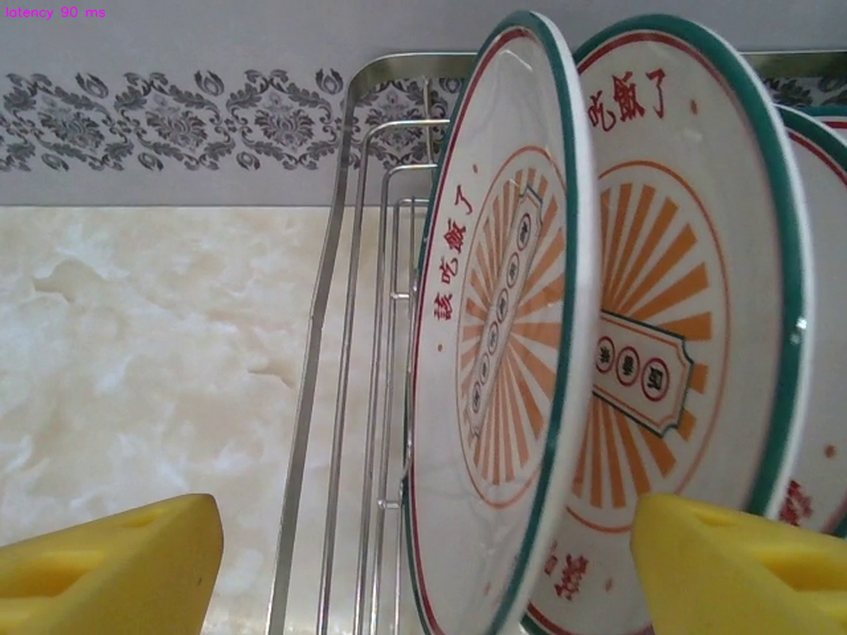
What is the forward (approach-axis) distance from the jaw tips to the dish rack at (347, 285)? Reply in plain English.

The forward distance from the fingertips along the gripper's axis to the dish rack at (347, 285) is 8.9 in.

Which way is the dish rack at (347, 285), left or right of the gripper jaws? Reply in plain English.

Relative to the gripper, the dish rack at (347, 285) is on the left.

